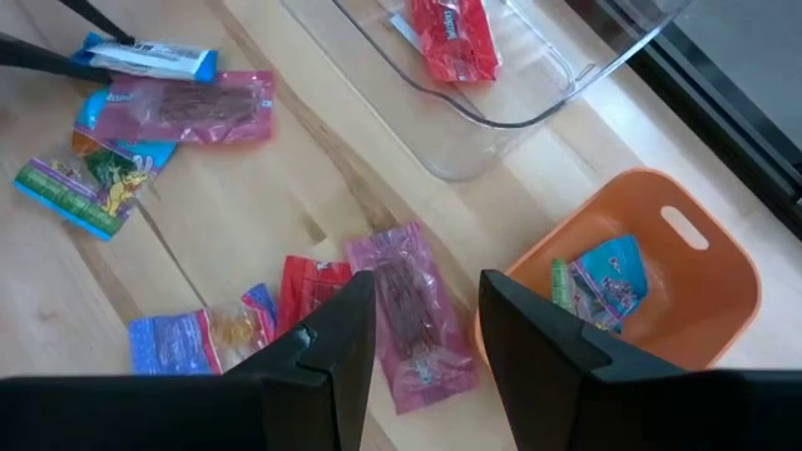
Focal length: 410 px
> Which vertical line of a 3x3 composition grid lies closer to the orange bin at (x=697, y=311): left or right?
A) left B) right
B
> Imagine wiping the image blank with a sideways stroke beginning at the right border. Does the orange bin at (x=697, y=311) vanish ahead of the centre point?
A) yes B) no
A
